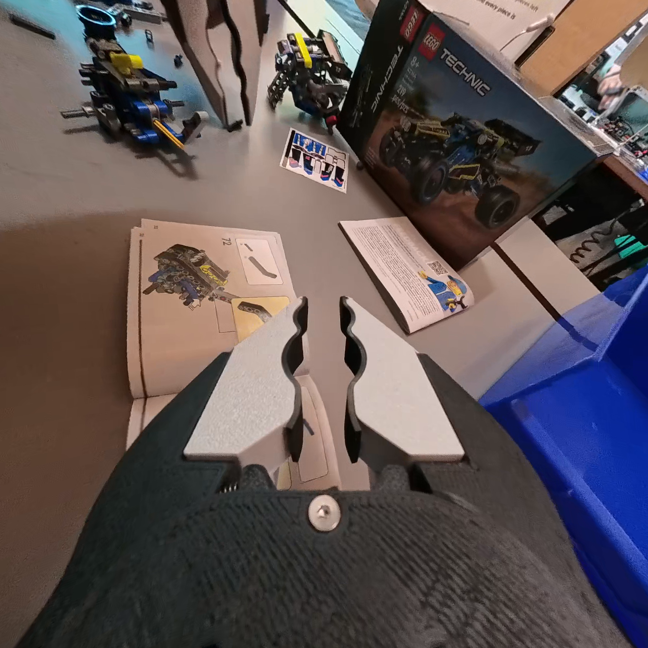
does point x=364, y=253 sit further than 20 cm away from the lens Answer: yes
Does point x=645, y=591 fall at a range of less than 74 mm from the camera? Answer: no
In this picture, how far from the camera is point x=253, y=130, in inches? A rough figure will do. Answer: 12
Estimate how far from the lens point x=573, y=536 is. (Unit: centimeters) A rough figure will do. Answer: 18
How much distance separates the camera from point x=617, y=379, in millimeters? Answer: 329
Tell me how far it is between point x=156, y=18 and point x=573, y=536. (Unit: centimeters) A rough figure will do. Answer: 65
